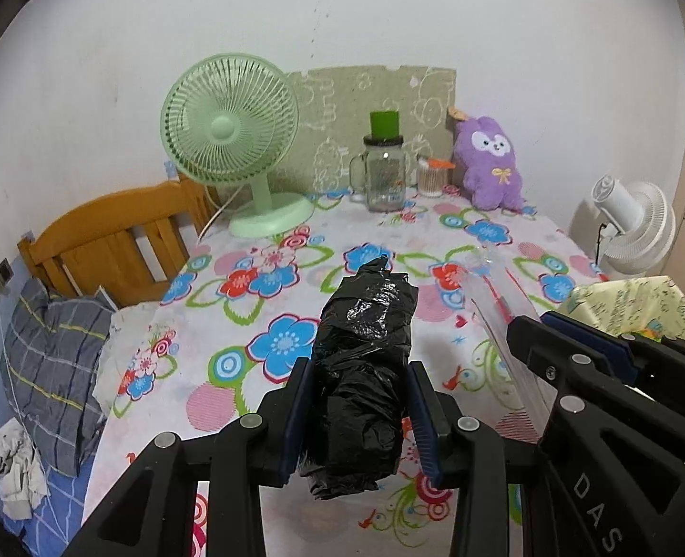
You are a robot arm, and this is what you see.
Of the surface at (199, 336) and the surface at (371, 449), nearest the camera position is the surface at (371, 449).
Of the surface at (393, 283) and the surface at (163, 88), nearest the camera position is the surface at (393, 283).
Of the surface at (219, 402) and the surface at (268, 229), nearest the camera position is the surface at (219, 402).
